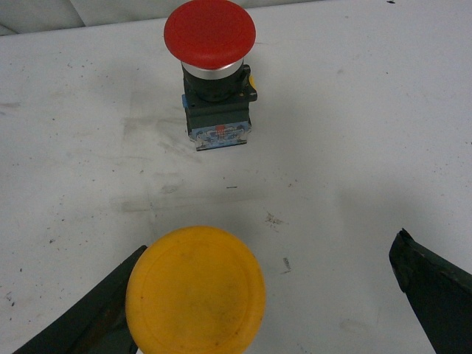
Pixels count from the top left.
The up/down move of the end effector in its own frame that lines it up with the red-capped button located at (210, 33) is 0.062 m up.
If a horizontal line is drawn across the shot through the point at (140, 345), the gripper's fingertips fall above it.
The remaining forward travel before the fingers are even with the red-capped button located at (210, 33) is 0.060 m.
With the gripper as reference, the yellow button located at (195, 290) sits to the left.
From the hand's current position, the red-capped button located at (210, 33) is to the left.
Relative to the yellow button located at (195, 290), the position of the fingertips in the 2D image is higher.
